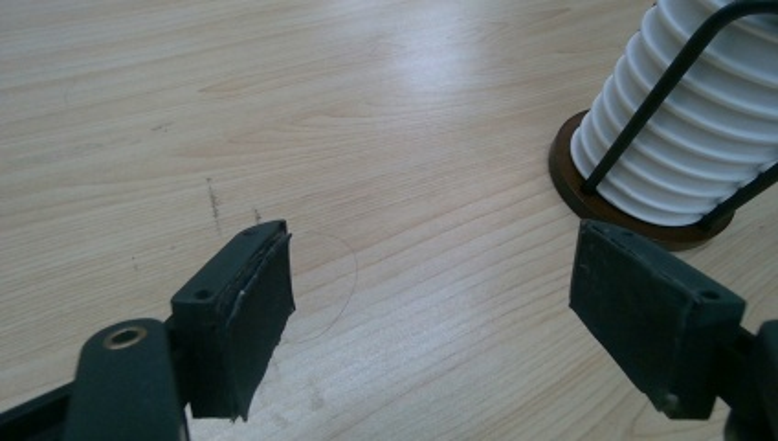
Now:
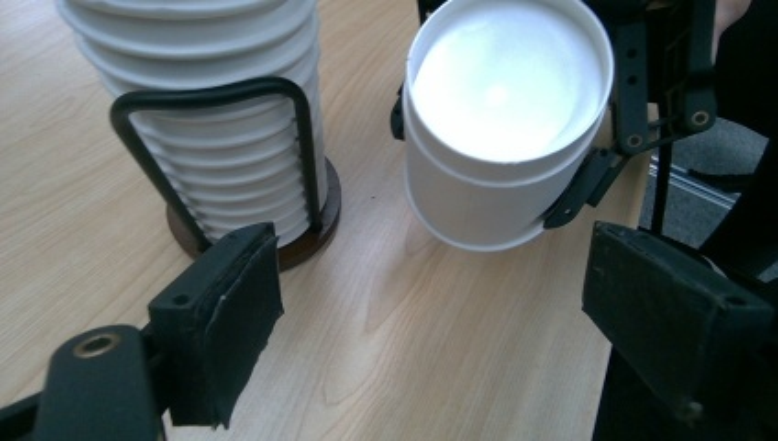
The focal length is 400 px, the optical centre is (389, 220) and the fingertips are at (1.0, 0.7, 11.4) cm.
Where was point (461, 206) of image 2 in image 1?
out of view
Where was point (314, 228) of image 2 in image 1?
[702, 226]
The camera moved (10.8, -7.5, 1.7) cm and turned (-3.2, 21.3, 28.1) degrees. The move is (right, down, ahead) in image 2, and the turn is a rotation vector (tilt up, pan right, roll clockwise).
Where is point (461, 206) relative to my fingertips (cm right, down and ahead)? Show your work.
Same point in image 1: out of view, so can't triangulate
Depth by eye ≈ 14.0 cm
Right of the camera = (x - centre x) · depth / focal length = (461 - 389) · 14.0 / 400 = 2.5 cm
Down from the camera = (y - centre y) · depth / focal length = (206 - 220) · 14.0 / 400 = -0.5 cm
From the fingertips = (right, down, depth) - fingertips = (2.5, -0.5, 14.0) - (1.0, 0.7, 11.4) = (1.5, -1.2, 2.6) cm
Would closing now pinch that exact spot? no
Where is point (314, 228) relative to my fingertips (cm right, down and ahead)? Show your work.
Same point in image 1: (702, 226)
Lens distortion: small
Without the rotation = (702, 226) rotated by (3.2, -21.3, -28.1) degrees = (484, 113)
Parallax in x = 484 - 314 = 170 px
Pixels from centre = 484 - 389 = 95 px
Depth = (focal length · move right - pixels from centre · move ahead) / parallax = (400 · 10.8 - 95 · 1.7) / 170 = (4320 - 161.5) / 170 = 4158.5 / 170 = 24.5 cm
Right of the camera = (x - centre x) · depth / focal length = (314 - 389) · 24.5 / 400 = -4.6 cm
Down from the camera = (y - centre y) · depth / focal length = (228 - 220) · 24.5 / 400 = 0.5 cm
From the fingertips = (right, down, depth) - fingertips = (-4.6, 0.5, 24.5) - (1.0, 0.7, 11.4) = (-5.6, -0.2, 13.1) cm
Would closing now pinch that exact spot? no
